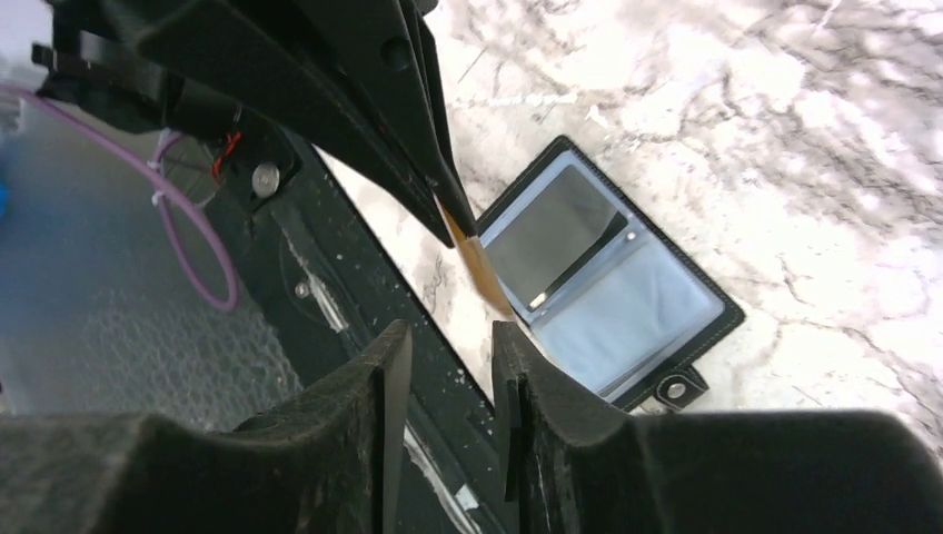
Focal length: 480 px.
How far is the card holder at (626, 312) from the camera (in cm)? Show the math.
True size: about 17.3 cm
Edges: (502, 192), (705, 391)
Size in pixels = sqrt((705 - 502)^2 + (391 - 192)^2) = 284 px
Depth = focal length * true size / size in pixels = 480 * 17.3 / 284 = 29.2 cm
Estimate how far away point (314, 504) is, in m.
0.065
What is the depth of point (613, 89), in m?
0.307
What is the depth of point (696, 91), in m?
0.287
